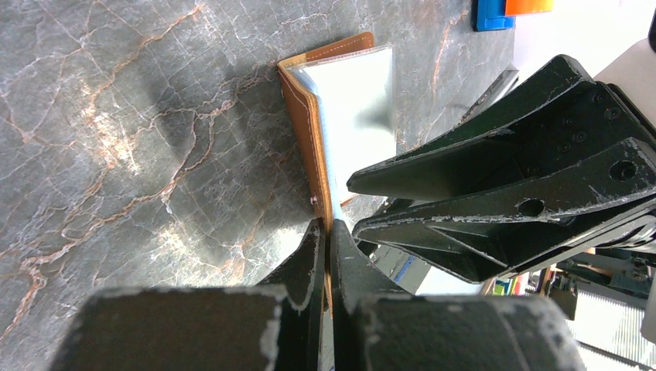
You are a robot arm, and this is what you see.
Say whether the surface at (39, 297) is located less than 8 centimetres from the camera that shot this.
No
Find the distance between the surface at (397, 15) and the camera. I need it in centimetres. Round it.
26
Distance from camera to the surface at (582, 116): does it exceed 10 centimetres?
Yes
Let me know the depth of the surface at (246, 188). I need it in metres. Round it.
0.17
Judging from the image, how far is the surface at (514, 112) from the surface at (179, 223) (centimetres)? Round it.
17
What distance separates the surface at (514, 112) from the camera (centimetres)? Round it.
16
